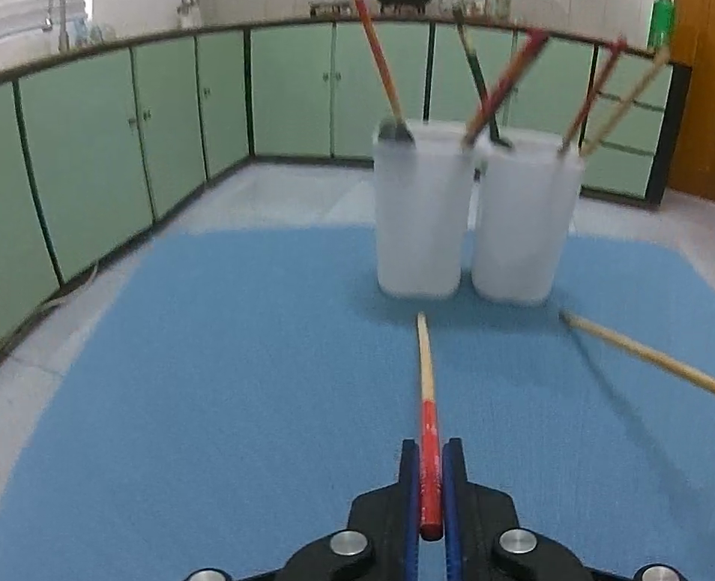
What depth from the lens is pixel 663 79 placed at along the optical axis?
1522mm

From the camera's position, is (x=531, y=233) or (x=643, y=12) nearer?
(x=531, y=233)

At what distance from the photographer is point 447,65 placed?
1844mm

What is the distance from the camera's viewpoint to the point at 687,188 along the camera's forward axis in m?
2.15

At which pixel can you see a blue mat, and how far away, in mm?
(205,424), 253 mm

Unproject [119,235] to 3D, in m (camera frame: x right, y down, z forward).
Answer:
(-0.860, -0.209, 1.490)

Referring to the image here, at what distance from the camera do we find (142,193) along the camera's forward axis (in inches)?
61.20

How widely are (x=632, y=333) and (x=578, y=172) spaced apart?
0.451 ft

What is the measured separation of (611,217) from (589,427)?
186.4 centimetres

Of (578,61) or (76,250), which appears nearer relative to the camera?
(76,250)

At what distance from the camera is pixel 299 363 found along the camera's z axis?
0.972 ft

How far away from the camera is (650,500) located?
0.621ft

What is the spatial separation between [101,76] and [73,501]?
1481mm

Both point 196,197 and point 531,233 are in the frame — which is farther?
point 196,197

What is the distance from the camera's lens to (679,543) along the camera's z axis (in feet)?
0.54

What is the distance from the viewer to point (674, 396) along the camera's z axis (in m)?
0.25

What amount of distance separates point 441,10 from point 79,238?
181.3 centimetres

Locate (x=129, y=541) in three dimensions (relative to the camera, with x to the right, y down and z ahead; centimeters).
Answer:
(-12.0, 12.0, 18.5)

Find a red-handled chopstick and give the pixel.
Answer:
(426, 372)
